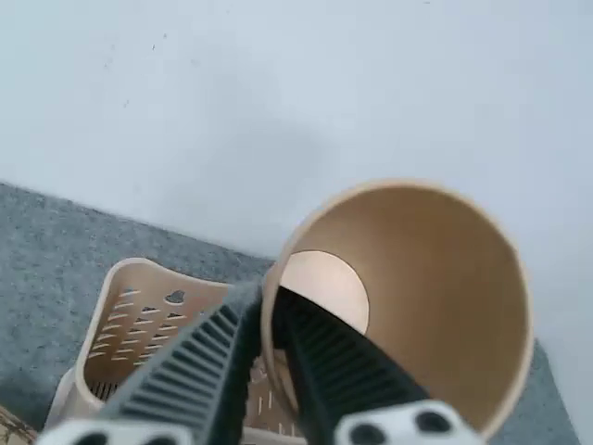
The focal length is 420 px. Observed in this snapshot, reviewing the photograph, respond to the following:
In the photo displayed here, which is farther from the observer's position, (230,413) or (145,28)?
(145,28)

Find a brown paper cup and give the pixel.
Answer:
(417, 297)

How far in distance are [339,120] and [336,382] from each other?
0.290 meters

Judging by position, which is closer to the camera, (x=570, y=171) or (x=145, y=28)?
(x=145, y=28)

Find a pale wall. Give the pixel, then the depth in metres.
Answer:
[278, 93], 0.330 metres

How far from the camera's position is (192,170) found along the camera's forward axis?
389mm

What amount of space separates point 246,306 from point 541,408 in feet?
2.134

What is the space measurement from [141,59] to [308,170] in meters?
0.169

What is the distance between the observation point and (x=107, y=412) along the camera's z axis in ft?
0.263

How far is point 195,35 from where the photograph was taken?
0.292 meters

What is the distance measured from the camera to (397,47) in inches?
12.06

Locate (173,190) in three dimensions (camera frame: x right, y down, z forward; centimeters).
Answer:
(-11.8, -3.2, 40.8)

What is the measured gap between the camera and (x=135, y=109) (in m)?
0.336

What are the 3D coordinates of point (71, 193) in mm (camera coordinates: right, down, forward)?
(-213, -29, 400)

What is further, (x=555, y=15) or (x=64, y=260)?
(x=64, y=260)

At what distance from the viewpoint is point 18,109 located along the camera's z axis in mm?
332

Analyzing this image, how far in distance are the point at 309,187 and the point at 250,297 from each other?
30.2 centimetres

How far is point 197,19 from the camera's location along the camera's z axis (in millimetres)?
283

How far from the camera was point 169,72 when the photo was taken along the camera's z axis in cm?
31.2
